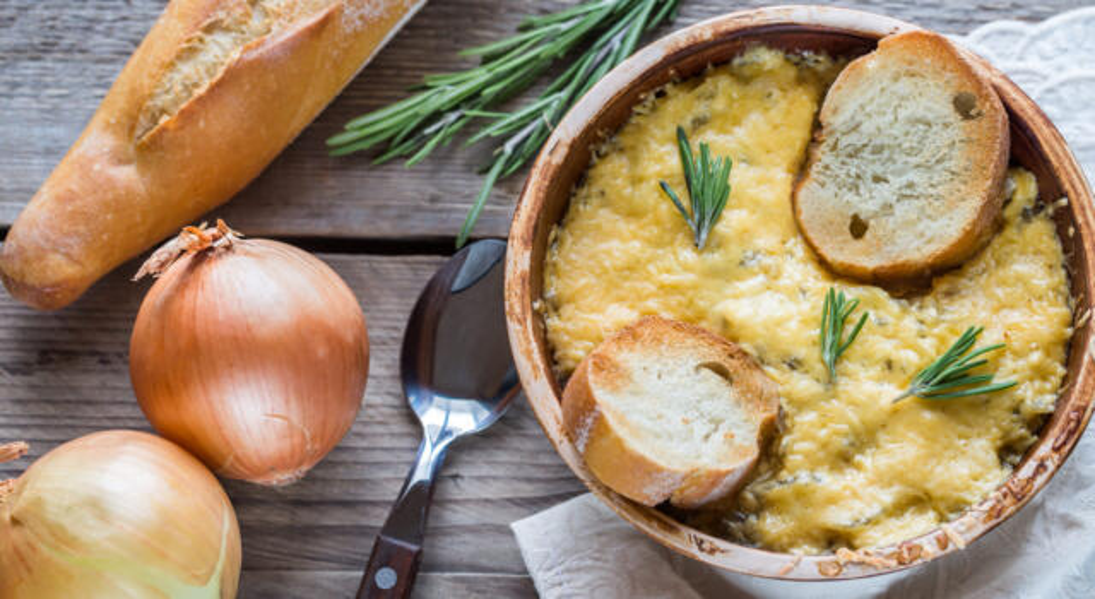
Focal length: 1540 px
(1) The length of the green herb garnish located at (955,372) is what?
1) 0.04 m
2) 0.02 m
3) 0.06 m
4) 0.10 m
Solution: 1
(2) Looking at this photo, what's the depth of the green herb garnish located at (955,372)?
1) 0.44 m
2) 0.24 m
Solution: 1
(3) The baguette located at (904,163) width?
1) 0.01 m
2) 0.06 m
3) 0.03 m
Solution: 2
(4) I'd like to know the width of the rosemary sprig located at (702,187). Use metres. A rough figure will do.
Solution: 0.02 m
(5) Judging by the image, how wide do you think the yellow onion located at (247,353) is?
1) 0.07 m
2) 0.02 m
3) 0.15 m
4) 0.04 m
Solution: 1
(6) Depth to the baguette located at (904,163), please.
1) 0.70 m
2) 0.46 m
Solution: 2
